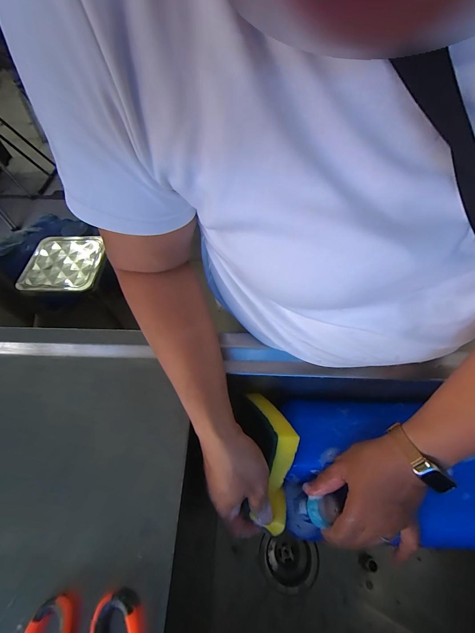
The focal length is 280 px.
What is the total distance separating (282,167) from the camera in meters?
0.139

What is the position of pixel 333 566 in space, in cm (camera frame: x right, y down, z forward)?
(18.4, 48.1, 53.6)

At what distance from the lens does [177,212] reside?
0.691ft

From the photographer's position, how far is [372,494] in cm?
28.0

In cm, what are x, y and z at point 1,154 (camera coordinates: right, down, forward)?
(-169.6, -116.5, 200.5)

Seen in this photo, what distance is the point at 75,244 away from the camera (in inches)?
41.79

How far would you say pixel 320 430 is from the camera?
35.6cm

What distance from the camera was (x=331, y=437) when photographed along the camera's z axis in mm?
346

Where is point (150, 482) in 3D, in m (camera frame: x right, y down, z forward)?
(-0.092, 0.176, 0.295)

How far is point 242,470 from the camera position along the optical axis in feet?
0.908

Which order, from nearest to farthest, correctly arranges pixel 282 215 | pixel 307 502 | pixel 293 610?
1. pixel 282 215
2. pixel 307 502
3. pixel 293 610

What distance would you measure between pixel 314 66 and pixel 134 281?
24.5 centimetres

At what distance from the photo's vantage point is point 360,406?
0.368 m

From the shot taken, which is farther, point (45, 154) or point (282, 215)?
point (45, 154)

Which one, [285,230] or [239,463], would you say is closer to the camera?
[285,230]

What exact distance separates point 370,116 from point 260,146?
5.8cm

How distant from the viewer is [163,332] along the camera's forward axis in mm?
297

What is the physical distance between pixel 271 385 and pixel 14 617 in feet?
1.101

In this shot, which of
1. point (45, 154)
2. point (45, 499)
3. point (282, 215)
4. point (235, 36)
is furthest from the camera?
point (45, 154)

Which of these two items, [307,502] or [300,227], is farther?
[307,502]

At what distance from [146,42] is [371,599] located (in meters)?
0.806

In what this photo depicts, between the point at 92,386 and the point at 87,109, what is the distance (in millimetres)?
306

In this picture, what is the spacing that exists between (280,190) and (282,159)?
0.046 feet
